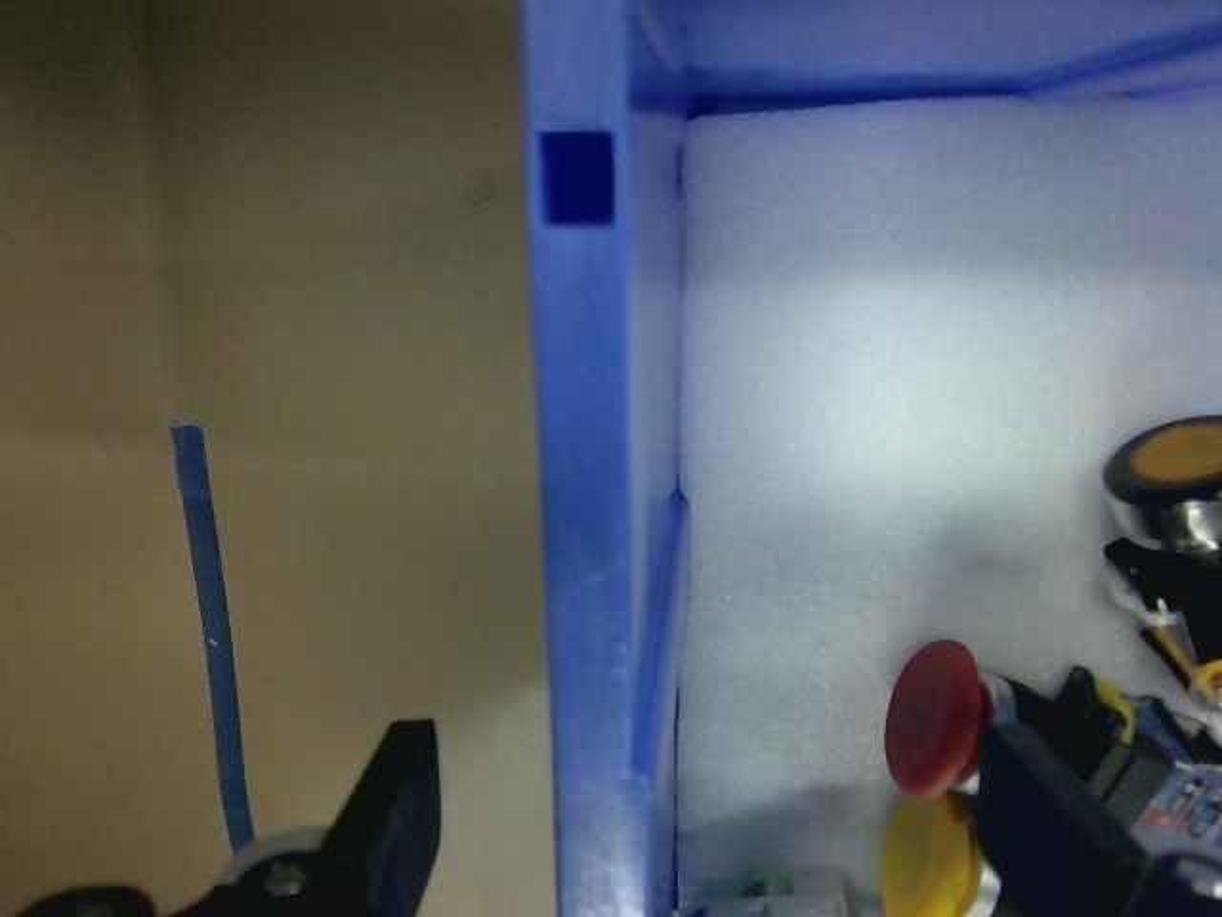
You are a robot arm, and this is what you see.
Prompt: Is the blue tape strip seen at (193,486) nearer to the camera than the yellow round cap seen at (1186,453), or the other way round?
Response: The yellow round cap.

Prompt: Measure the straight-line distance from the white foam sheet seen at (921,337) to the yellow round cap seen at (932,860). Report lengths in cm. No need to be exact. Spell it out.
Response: Thirteen centimetres.

